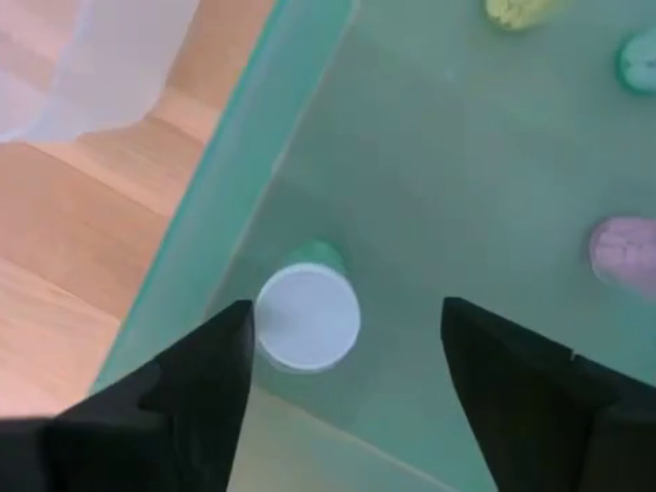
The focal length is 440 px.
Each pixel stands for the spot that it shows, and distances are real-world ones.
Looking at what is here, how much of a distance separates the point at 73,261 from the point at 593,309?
0.693 feet

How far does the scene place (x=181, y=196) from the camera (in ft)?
0.573

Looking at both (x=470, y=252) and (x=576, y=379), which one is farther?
(x=470, y=252)

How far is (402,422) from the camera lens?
18.4 cm

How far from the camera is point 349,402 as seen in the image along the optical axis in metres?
0.184

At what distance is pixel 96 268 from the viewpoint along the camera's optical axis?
18.1 cm

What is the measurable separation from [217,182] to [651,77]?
15.8cm

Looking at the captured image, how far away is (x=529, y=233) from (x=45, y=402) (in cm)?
21.7

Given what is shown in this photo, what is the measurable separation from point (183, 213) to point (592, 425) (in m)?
0.153

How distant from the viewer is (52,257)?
0.595 ft

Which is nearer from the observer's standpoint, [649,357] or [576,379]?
[576,379]

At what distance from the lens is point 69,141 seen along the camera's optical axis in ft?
0.572

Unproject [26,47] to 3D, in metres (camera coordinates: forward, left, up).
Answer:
(0.169, 0.119, 0.079)

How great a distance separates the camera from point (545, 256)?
0.171 meters

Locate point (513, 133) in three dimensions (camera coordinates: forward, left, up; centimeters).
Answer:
(16.5, -6.8, 4.2)

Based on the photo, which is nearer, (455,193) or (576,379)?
(576,379)

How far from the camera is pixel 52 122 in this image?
0.356 feet

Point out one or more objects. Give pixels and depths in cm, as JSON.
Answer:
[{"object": "small white-capped bottle", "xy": [306, 317], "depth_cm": 10.6}]
